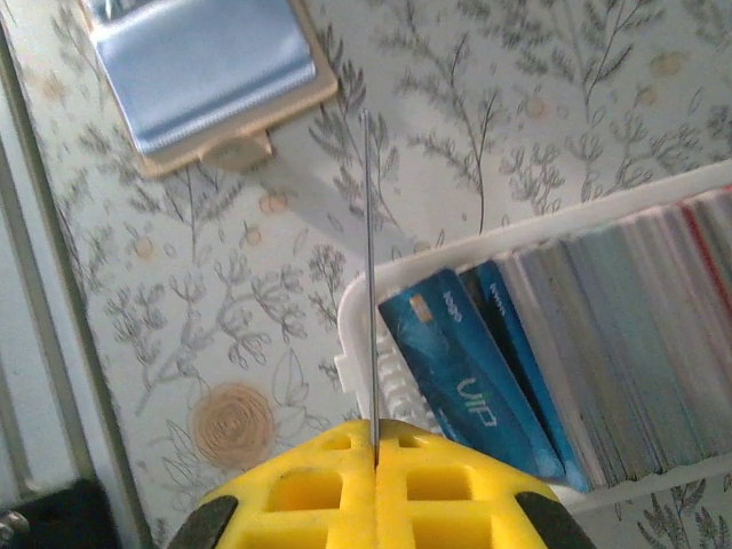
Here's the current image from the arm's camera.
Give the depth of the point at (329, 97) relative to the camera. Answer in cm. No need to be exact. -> 22cm
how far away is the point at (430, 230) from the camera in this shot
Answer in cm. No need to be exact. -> 21cm
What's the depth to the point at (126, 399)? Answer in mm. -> 211mm
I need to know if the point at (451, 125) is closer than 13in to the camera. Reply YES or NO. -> YES
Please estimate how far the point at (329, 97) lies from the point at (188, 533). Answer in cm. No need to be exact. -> 20cm
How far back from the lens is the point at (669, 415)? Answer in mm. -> 147mm
